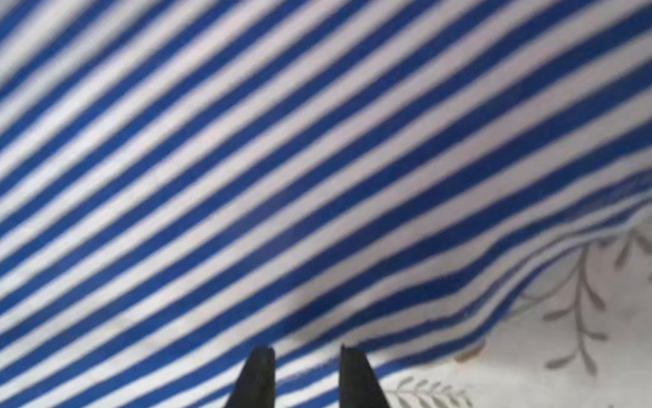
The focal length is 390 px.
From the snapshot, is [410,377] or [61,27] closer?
[61,27]

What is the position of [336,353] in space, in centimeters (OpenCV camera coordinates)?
(0.3, 4.0, 12.2)

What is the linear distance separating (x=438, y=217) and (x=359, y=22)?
0.168ft

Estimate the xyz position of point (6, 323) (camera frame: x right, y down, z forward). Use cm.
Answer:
(-10.5, 3.6, 13.1)

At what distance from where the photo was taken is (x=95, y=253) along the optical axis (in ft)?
0.39

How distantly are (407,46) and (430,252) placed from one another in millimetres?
51

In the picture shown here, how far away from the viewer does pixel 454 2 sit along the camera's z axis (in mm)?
90

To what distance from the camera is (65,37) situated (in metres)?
0.10

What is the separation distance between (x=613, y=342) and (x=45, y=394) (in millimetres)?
174

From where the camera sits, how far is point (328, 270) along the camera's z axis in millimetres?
114

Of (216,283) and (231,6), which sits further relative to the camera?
(216,283)

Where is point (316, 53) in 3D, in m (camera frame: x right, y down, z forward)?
(-0.003, -0.036, 0.096)

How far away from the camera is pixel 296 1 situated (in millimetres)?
93

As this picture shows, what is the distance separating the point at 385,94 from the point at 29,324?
5.20 inches

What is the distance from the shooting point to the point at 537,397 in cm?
11.9

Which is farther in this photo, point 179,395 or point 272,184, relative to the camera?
point 179,395

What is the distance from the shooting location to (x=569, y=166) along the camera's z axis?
0.10m

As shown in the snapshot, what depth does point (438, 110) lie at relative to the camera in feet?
0.32

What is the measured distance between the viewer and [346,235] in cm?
11.0

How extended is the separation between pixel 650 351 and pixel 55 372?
176 mm

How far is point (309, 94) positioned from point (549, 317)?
0.276 feet
